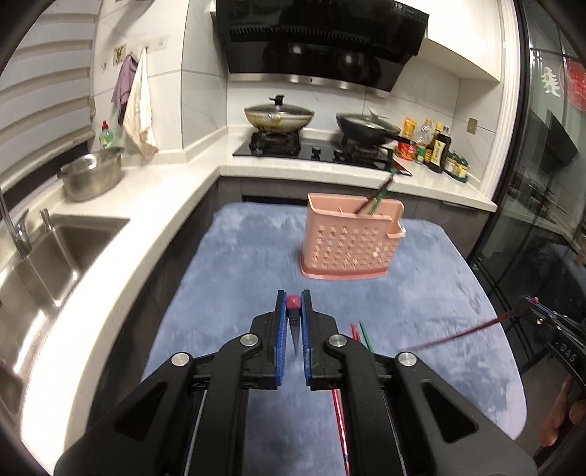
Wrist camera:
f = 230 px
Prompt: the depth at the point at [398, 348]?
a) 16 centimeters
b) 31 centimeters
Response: b)

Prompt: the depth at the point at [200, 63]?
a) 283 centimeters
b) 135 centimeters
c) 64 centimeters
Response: c)

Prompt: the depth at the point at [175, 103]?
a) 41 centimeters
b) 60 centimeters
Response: b)

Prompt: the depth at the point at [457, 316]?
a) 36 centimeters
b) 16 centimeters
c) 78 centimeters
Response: a)

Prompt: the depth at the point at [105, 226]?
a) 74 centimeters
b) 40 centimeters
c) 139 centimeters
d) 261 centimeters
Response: b)

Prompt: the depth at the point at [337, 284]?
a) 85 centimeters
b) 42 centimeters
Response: b)

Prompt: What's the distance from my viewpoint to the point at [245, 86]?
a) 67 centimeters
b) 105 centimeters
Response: b)

